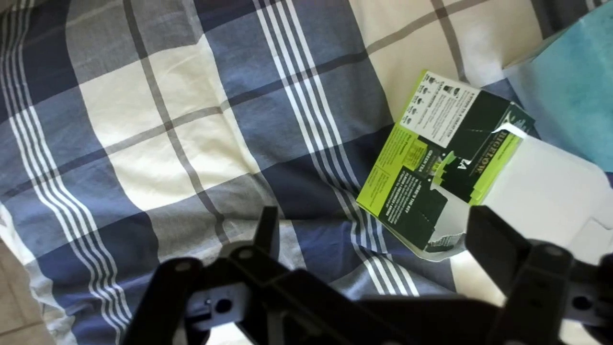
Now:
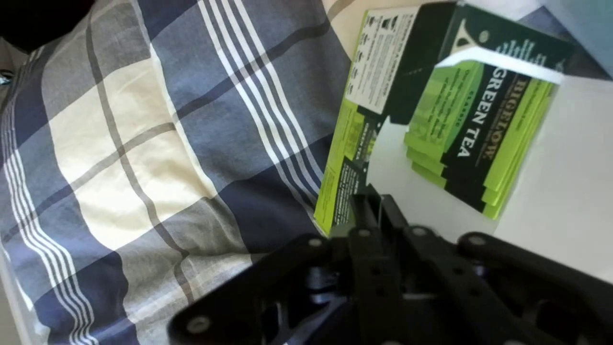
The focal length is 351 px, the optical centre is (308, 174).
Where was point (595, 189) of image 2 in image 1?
[529, 194]
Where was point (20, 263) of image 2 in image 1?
[27, 218]
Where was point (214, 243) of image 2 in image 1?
[254, 210]
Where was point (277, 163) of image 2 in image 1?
[312, 152]
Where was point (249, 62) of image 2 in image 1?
[300, 71]
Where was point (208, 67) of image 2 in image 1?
[263, 68]
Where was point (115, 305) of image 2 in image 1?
[144, 258]
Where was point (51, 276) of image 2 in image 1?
[66, 231]
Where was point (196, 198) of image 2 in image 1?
[240, 173]
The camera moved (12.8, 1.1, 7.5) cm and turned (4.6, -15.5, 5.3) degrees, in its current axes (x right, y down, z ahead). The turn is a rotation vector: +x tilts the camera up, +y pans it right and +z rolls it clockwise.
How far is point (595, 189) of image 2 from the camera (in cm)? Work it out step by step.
Match in image 1: (529, 194)
Lens distortion: small
Without the rotation = (529, 194) rotated by (-4.6, 15.5, -5.3) degrees = (699, 200)
Parallax in x = 699 - 595 = 104 px
Pixels from centre = 699 - 308 = 391 px
Depth = (focal length * move right - pixels from centre * move ahead) / parallax = (351 * 12.8 - 391 * 7.5) / 104 = (4492.8 - 2932.5) / 104 = 1560.3 / 104 = 15.0 cm
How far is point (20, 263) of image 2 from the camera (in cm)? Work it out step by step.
Match in image 1: (27, 218)
Lens distortion: small
Without the rotation = (27, 218) rotated by (-4.6, 15.5, -5.3) degrees = (160, 257)
Parallax in x = 160 - 20 = 140 px
Pixels from centre = 160 - 308 = -148 px
Depth = (focal length * move right - pixels from centre * move ahead) / parallax = (351 * 12.8 - (-148) * 7.5) / 140 = (4492.8 - (-1110)) / 140 = 5602.8 / 140 = 40.0 cm
